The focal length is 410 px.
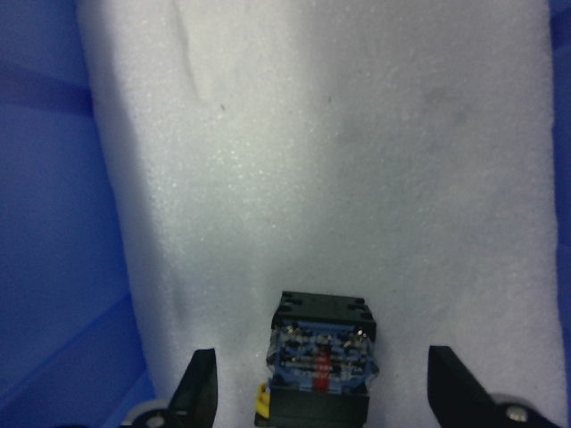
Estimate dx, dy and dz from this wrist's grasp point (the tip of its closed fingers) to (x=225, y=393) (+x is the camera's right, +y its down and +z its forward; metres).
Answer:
(-0.038, 0.016, 0.010)

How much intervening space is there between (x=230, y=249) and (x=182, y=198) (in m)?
0.03

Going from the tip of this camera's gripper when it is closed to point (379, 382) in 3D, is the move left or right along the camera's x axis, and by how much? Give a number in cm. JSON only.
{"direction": "right", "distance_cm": 2.5}

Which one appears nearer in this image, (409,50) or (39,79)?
(39,79)

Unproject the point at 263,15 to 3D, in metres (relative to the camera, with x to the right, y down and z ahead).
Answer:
(-0.009, -0.074, 0.153)

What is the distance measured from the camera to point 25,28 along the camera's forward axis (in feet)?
0.42

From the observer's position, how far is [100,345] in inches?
5.65

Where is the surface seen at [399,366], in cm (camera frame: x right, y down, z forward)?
(4.5, 6.1, 16.7)

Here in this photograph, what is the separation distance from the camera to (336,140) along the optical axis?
0.16m

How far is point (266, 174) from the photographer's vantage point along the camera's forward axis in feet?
0.52

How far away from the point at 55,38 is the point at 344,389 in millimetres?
155

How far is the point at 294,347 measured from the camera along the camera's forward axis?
0.453ft

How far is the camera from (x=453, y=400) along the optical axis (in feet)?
0.41

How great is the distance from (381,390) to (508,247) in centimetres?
7.6

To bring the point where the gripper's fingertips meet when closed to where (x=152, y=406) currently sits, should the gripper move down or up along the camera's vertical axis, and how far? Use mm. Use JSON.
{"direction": "down", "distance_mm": 20}

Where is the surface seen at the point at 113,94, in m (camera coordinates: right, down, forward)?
(-0.066, -0.046, 0.158)

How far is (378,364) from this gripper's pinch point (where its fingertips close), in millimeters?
26

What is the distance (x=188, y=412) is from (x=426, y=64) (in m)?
0.14

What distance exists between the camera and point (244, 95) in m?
0.16

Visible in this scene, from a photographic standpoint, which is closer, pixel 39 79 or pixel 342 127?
pixel 39 79

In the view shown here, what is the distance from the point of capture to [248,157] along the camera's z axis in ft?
0.52

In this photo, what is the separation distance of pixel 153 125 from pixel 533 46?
14.4 centimetres

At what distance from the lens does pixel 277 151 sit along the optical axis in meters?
0.16

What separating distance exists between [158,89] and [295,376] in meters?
0.12
